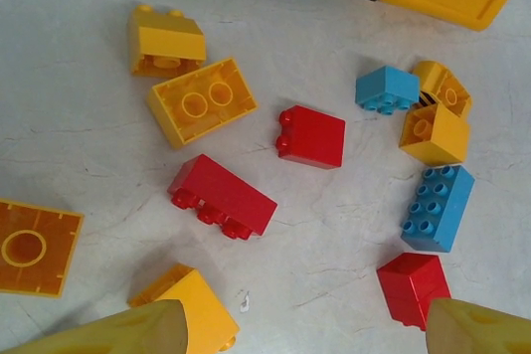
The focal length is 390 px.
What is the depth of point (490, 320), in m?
0.076
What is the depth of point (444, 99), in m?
0.305
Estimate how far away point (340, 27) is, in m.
0.284
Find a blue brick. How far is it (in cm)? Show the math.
Location: (435, 212)
Edge pixels: (423, 249), (451, 166)
Size in the image = √((451 − 423)² + (249 − 166)²) = 88 px
True size ≈ 6.4 cm
Depth = focal length × true size ÷ size in the image = 390 × 6.4 ÷ 88 = 28.4 cm
